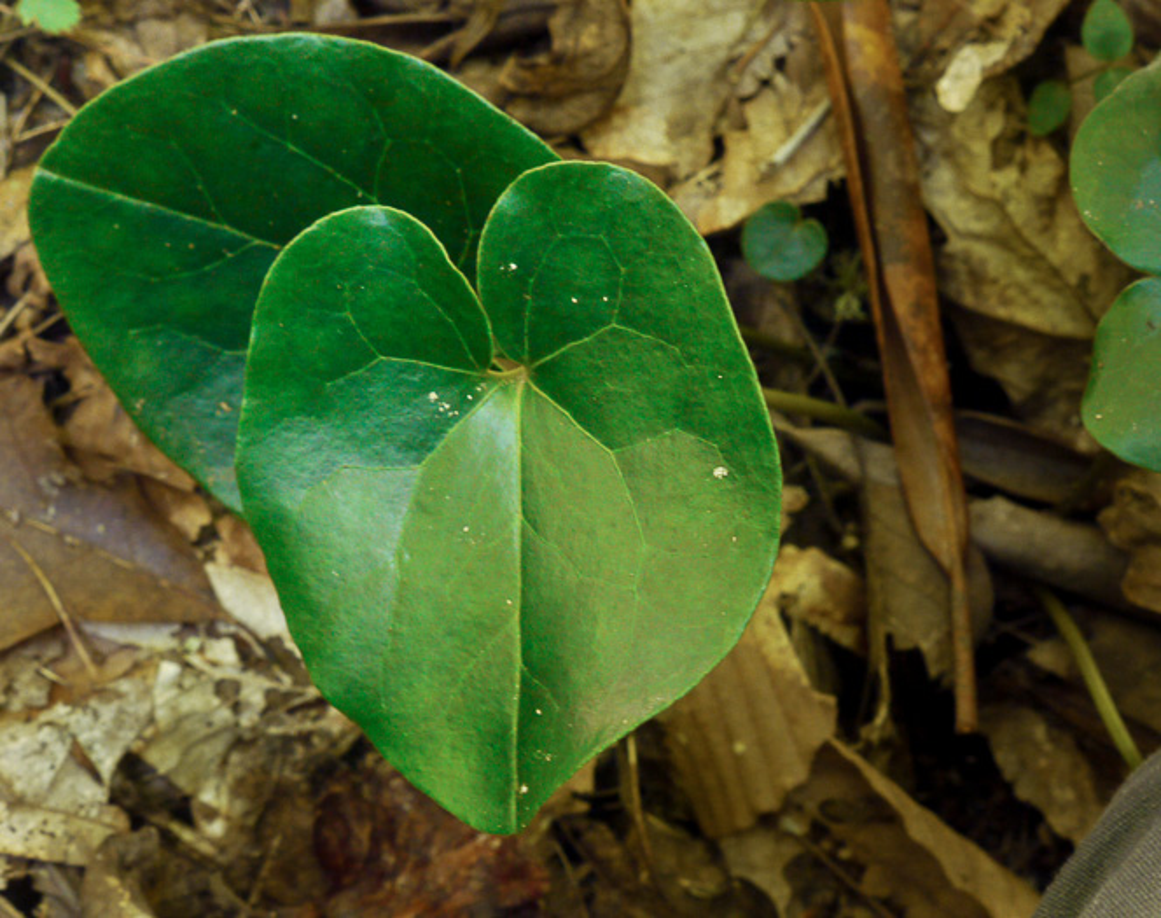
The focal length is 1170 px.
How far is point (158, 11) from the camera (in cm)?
20.1
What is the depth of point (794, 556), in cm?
18.8
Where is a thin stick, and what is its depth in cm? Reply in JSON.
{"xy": [1091, 677], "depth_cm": 17.7}
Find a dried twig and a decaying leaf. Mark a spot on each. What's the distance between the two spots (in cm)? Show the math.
Dried twig: pixel (58, 607), depth ≈ 18.0 cm
Decaying leaf: pixel (1013, 252), depth ≈ 18.4 cm
Gap across the image ≈ 15.8 cm
Depth gap = 18.4 - 18.0 = 0.4 cm
Distance = sqrt(gap across the image^2 + depth gap^2) = sqrt(15.8^2 + 0.4^2) = 15.8 cm
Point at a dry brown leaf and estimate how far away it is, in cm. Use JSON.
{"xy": [749, 726], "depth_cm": 18.1}
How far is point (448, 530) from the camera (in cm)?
13.2
